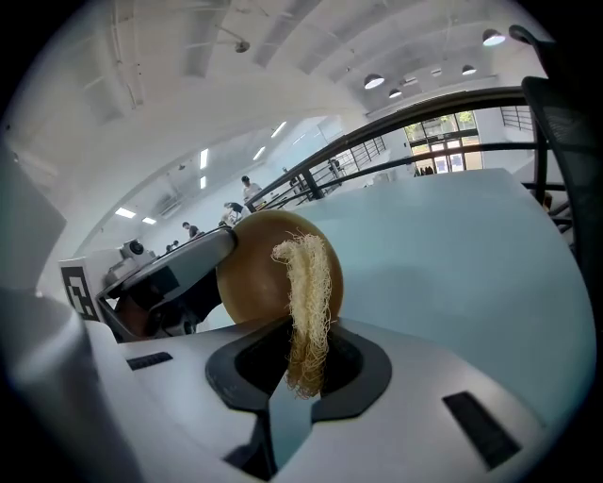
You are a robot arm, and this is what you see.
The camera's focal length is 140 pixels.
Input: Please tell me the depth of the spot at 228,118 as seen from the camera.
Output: 177.7 centimeters
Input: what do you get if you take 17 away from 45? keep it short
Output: 28
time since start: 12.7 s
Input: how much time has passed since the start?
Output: 12.7 s
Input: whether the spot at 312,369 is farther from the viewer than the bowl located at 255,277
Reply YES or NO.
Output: NO
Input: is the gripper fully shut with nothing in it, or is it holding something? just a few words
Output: closed around something stringy
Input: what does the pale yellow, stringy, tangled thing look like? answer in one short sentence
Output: it looks like a block of dried noodles.
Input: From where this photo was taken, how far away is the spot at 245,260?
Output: 13.0 centimeters
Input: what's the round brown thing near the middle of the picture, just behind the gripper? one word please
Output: bowl
